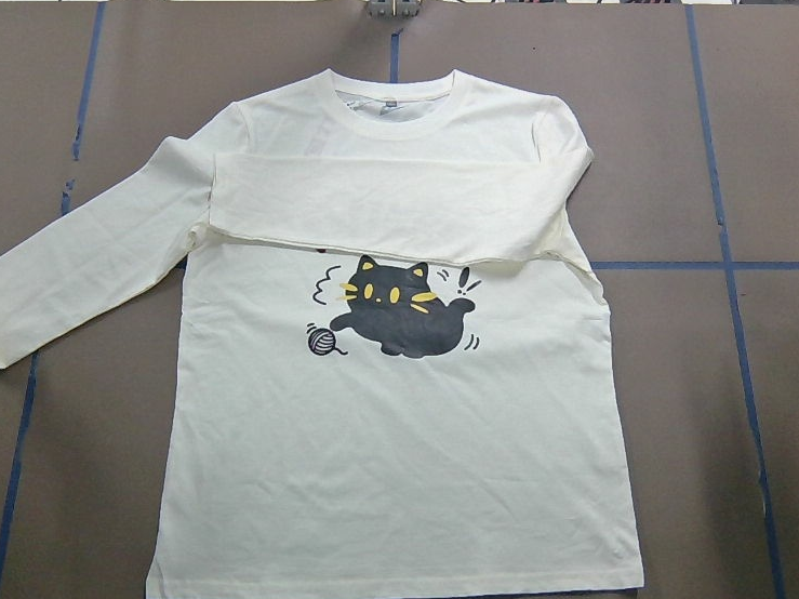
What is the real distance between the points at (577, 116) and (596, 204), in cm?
12.8
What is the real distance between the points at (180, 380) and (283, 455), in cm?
14.8
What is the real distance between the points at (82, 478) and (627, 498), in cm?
57.8
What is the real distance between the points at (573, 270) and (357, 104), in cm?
35.4
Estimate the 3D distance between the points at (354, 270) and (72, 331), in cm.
32.6
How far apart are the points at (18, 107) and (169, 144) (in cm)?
22.3
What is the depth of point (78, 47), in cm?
101.4
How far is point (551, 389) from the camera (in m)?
0.840
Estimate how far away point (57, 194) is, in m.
0.928
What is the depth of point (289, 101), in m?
0.977
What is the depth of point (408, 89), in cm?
98.0
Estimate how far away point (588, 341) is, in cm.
85.9
